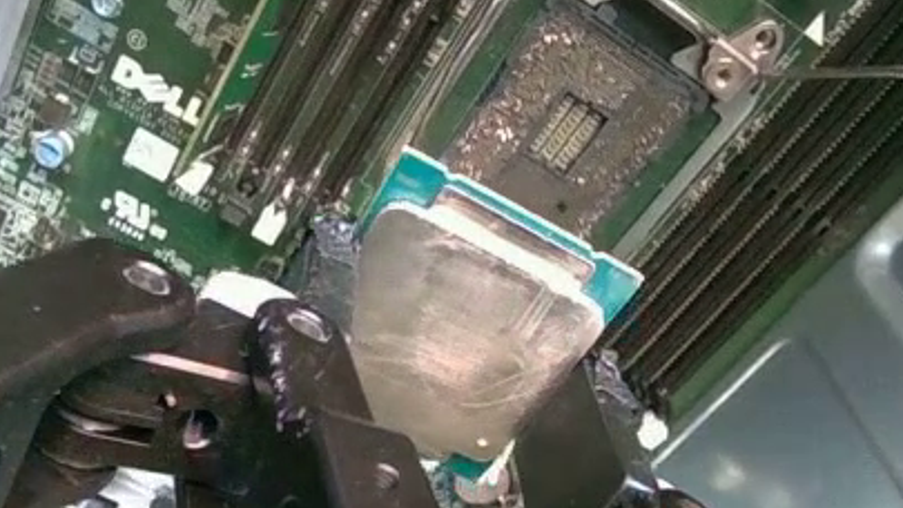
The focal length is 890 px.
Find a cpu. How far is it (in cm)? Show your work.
Location: (471, 313)
Edges: (357, 263), (557, 377)
Apparent span = √((557 - 357)² + (377 - 263)²) = 230 px
True span ≈ 3.9 cm
Depth = focal length × true span / apparent span = 890 × 3.9 / 230 = 15.1 cm
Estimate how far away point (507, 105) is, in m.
0.235
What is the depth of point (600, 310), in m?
0.144
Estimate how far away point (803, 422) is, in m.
0.244
